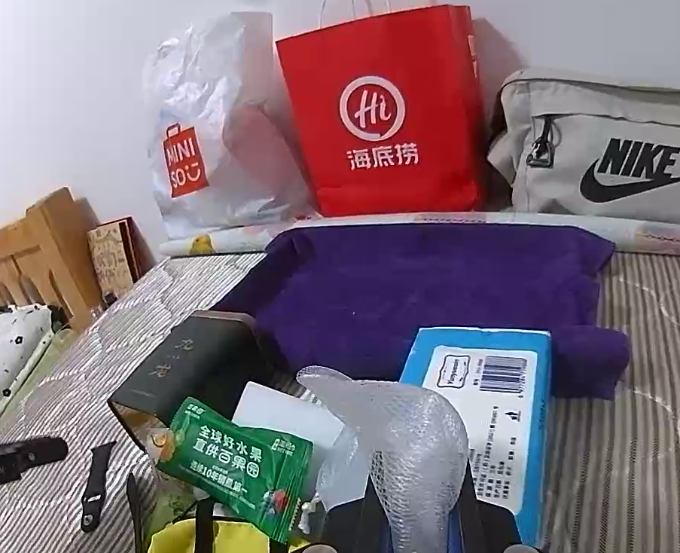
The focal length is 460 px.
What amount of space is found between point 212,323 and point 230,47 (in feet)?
1.329

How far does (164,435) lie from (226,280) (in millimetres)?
322

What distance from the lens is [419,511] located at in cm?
9.9

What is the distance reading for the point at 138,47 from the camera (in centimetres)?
76.5

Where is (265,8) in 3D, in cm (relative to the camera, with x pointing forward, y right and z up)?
(64.8, -13.4, 42.8)

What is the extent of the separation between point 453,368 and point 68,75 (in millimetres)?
1063

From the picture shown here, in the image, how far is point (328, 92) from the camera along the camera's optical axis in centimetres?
56.5

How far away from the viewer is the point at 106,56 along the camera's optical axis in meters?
0.800

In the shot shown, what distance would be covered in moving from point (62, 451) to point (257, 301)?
257 millimetres

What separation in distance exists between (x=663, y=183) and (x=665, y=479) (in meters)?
0.334

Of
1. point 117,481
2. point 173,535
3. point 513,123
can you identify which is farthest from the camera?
point 513,123

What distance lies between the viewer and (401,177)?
1.924 ft

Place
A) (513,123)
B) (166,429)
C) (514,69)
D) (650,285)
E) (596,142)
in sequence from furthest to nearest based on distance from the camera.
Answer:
(514,69) → (513,123) → (596,142) → (650,285) → (166,429)

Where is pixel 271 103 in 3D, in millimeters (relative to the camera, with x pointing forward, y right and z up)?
(632, -104, 248)

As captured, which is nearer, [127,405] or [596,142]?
[127,405]

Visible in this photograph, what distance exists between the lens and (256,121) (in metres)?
0.619

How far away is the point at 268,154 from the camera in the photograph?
0.636 metres

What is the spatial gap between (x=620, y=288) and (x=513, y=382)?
22.8 cm

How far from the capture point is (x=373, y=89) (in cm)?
54.0

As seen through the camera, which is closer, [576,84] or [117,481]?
[117,481]

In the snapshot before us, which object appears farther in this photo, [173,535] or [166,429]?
[166,429]

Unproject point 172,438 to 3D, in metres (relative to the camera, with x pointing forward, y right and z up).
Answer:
(0.283, -0.115, -0.103)

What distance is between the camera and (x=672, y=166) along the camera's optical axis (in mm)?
394
